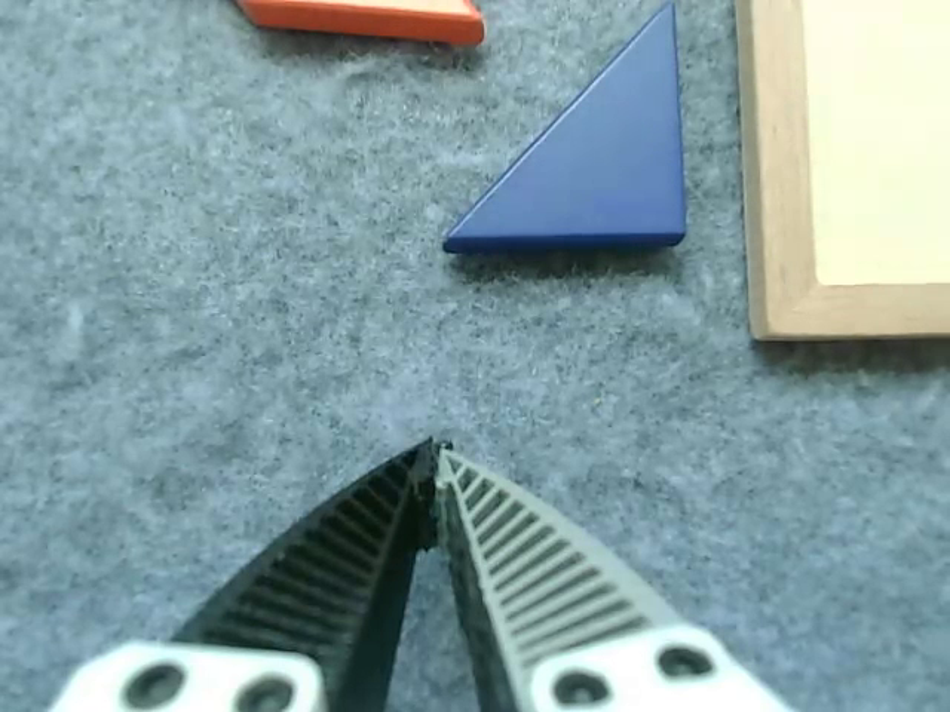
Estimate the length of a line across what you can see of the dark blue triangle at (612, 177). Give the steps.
Actual size ~ 3.3 cm
Edges: (554, 122), (678, 240)
Size in the image = sqrt((678 - 554)**2 + (240 - 122)**2) = 171 px
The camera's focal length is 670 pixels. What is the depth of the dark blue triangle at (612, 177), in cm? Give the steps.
Depth = focal length * actual size / size in the image = 670 * 3.3 / 171 = 12.9 cm
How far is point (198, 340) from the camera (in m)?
0.140
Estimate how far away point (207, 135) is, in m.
0.144
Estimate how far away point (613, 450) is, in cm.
13.3
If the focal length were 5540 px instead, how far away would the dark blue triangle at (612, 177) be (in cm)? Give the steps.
Depth = focal length * actual size / size in the image = 5540 * 3.3 / 171 = 106.9 cm
